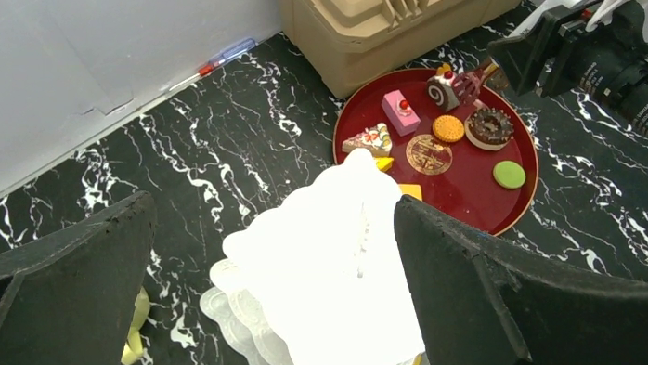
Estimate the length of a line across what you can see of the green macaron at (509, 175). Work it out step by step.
Real size ~ 4.7 cm
Opposite edges: (493, 175), (524, 175)
Apparent size = 524 - 493 = 31 px
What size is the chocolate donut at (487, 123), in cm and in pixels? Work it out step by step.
Real size ~ 6.6 cm
Opposite edges: (473, 113), (505, 144)
Apparent size = sqrt((505 - 473)**2 + (144 - 113)**2) = 45 px
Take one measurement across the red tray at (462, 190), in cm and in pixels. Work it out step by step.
Real size ~ 30.3 cm
Opposite edges: (351, 97), (537, 184)
Apparent size = sqrt((537 - 351)**2 + (184 - 97)**2) = 205 px
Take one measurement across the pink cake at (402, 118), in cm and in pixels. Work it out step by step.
Real size ~ 7.2 cm
Opposite edges: (387, 94), (412, 132)
Apparent size = sqrt((412 - 387)**2 + (132 - 94)**2) = 45 px
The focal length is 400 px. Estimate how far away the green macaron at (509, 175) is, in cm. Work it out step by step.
Depth = focal length * real size / apparent size = 400 * 4.7 / 31 = 60.6 cm
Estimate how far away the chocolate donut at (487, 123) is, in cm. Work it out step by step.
Depth = focal length * real size / apparent size = 400 * 6.6 / 45 = 58.7 cm
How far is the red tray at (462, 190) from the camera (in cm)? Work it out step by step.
Depth = focal length * real size / apparent size = 400 * 30.3 / 205 = 59.1 cm
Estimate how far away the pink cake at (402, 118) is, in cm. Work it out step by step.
Depth = focal length * real size / apparent size = 400 * 7.2 / 45 = 64.0 cm
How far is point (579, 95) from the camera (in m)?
0.67
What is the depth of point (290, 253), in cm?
31.4
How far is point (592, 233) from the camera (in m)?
0.56
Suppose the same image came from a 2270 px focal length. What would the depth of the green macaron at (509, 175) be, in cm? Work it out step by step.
Depth = focal length * real size / apparent size = 2270 * 4.7 / 31 = 344.2 cm
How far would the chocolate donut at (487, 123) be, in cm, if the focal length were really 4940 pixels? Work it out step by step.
Depth = focal length * real size / apparent size = 4940 * 6.6 / 45 = 724.5 cm
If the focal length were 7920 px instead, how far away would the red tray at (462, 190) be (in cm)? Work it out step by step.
Depth = focal length * real size / apparent size = 7920 * 30.3 / 205 = 1170.6 cm
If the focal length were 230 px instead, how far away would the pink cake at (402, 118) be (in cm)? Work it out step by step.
Depth = focal length * real size / apparent size = 230 * 7.2 / 45 = 36.8 cm
